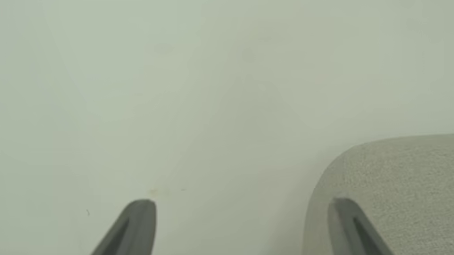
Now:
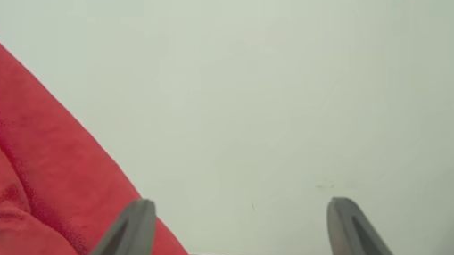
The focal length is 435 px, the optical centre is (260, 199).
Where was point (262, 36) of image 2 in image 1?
[78, 34]
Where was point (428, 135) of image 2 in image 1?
[248, 141]
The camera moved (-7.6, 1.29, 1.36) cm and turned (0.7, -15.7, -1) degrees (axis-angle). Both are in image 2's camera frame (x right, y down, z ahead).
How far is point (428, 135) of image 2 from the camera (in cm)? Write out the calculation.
In image 1: (248, 141)
Lens distortion: small
With the camera's turn undone = (248, 141) rotated by (-0.7, 15.7, 1) degrees = (370, 146)
Shift in x = 370 − 428 = -58 px
Pixels from centre = 370 − 260 = 110 px
Depth = (focal length × move right − pixels from centre × move ahead) / shift = (435 × (-7.6) − 110 × 1.36) / (-58) = (-3306 − 149.6) / (-58) = -3455.6 / (-58) = 59.6 cm
